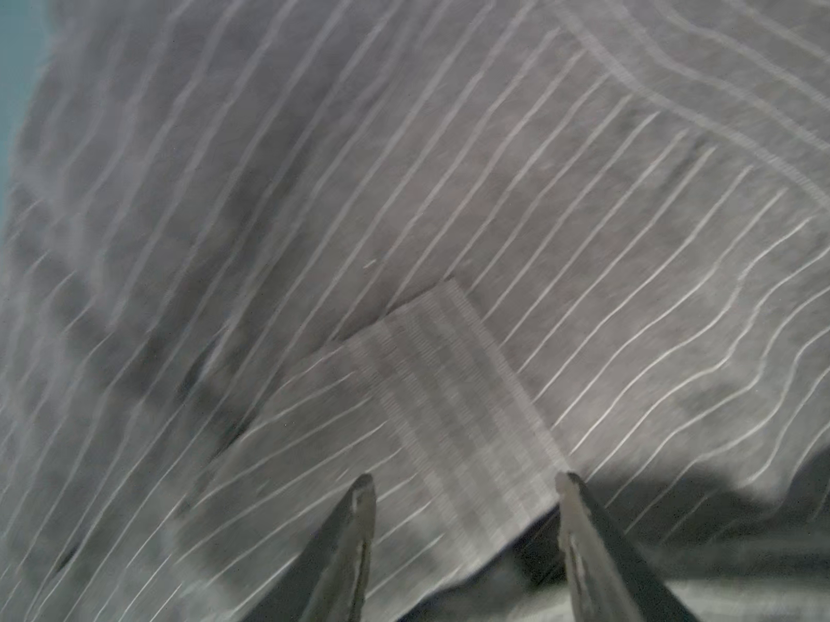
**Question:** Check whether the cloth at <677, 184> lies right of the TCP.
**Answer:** Yes

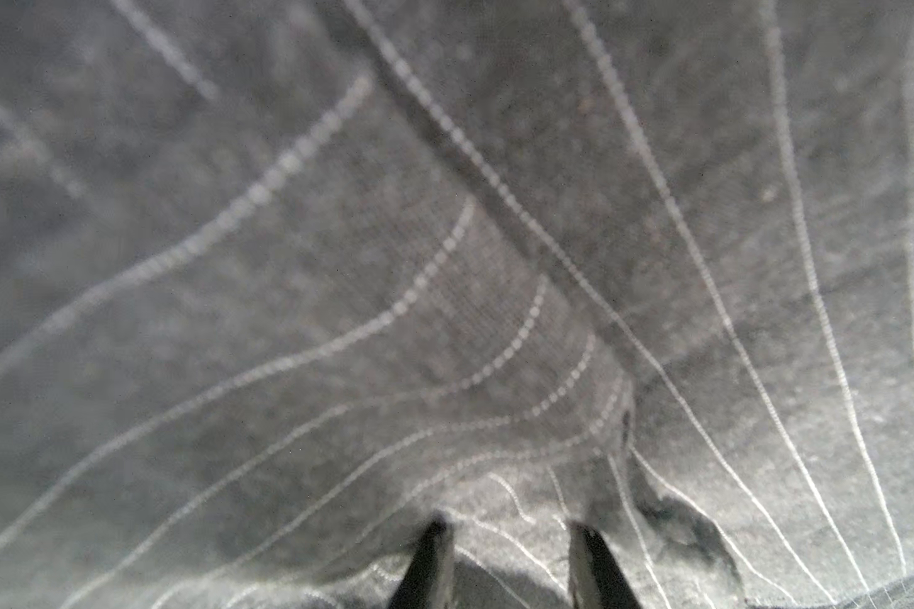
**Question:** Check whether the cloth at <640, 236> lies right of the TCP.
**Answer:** Yes

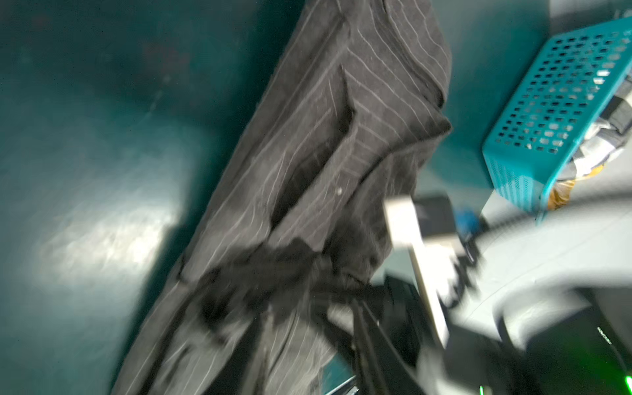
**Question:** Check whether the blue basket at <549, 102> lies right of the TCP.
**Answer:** Yes

